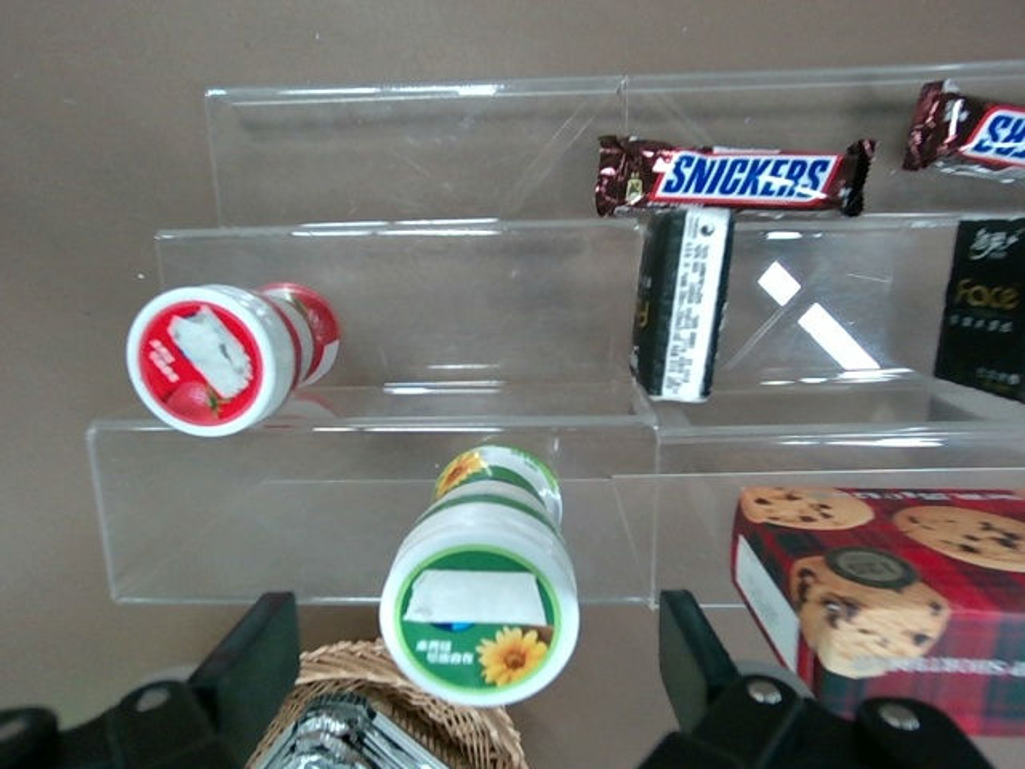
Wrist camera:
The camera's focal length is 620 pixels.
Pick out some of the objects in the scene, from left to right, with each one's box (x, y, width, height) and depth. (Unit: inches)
- clear acrylic display stand: [88, 62, 937, 544]; 14.8 in
- white red bottle: [127, 284, 214, 152]; 8.6 in
- brown wicker basket: [248, 639, 279, 130]; 16.6 in
- brown snickers bar: [596, 136, 278, 80]; 12.8 in
- black box: [631, 208, 103, 194]; 9.2 in
- red cookie box: [732, 487, 293, 248]; 6.7 in
- brown snickers bar: [903, 80, 122, 101]; 12.6 in
- black box: [934, 218, 91, 183]; 10.3 in

